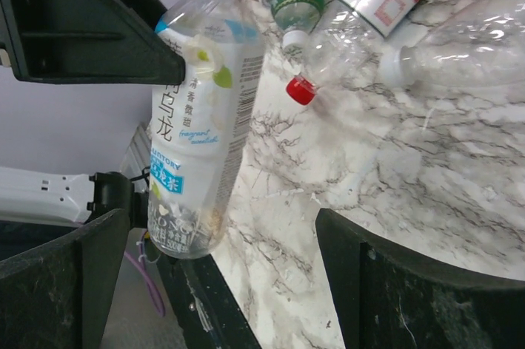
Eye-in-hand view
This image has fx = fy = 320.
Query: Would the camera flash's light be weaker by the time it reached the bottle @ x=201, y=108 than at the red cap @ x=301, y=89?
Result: no
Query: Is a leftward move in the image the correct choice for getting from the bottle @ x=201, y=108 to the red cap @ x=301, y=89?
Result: no
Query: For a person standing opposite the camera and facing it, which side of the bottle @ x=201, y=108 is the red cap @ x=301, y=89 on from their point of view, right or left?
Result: left
